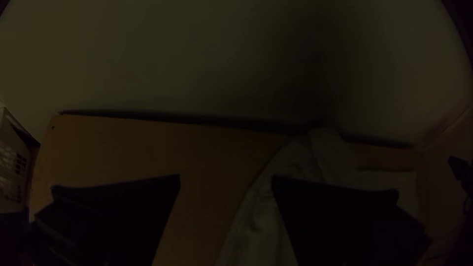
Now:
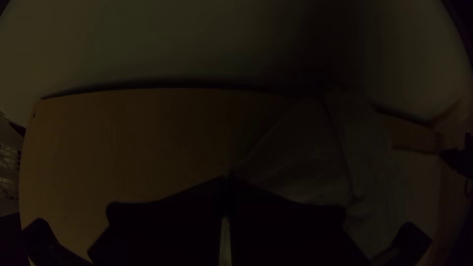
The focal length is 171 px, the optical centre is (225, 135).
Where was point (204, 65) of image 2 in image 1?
[208, 108]
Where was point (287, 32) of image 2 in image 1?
[268, 89]
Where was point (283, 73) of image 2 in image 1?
[264, 115]
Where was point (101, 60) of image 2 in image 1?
[128, 93]
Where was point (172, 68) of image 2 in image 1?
[185, 108]
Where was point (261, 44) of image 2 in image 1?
[250, 96]
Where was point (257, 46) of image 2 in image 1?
[247, 97]
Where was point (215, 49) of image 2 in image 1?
[218, 98]
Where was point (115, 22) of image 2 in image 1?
[148, 69]
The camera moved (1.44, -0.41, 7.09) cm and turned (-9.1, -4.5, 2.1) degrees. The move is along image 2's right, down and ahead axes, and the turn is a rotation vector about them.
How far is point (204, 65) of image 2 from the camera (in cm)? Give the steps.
In image 1: (208, 108)
Lens distortion: small
Corrected for the turn = (208, 108) rotated by (9.1, 4.5, -2.1) degrees = (220, 80)
Parallax in x = 220 - 204 = 16 px
Pixels from centre = 220 - 225 = -5 px
Depth = (focal length * move right - pixels from centre * move ahead) / parallax = (171 * 1.44 - (-5) * 7.09) / 16 = (246.24 - (-35.45)) / 16 = 281.69 / 16 = 17.6 cm
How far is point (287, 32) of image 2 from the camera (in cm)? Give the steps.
In image 1: (268, 89)
Lens distortion: too large to triangulate
Estimated depth ≈ 12.4 cm
